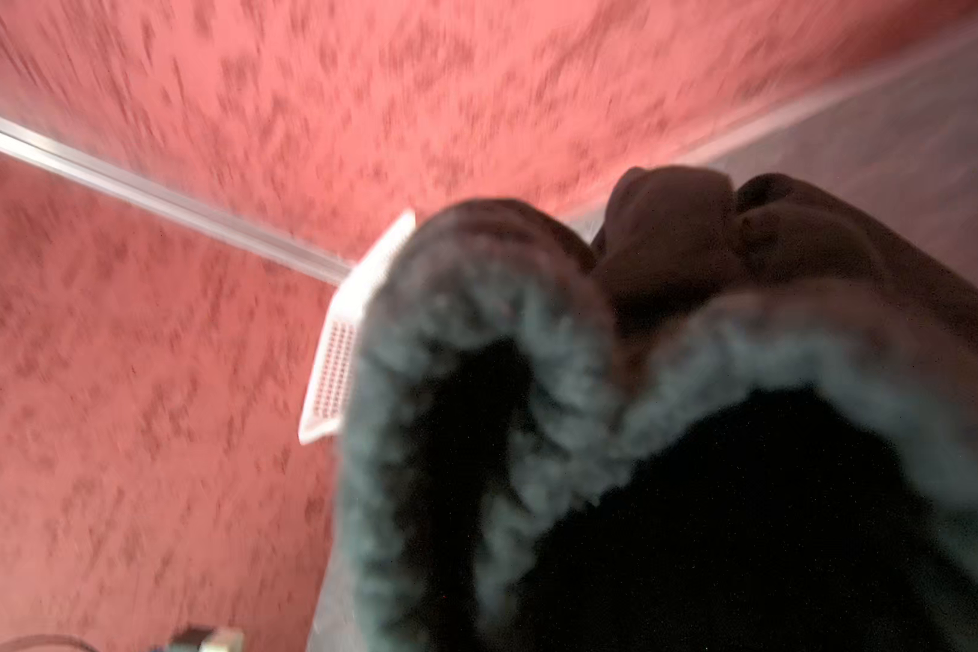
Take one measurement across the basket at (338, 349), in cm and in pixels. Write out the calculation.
Real size ≈ 35.3 cm
Edge pixels: (305, 444), (386, 229)
Size in the image = √((386 - 305)² + (444 - 229)²) = 230 px
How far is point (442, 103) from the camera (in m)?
0.370
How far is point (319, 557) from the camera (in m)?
0.752
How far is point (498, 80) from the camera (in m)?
0.337
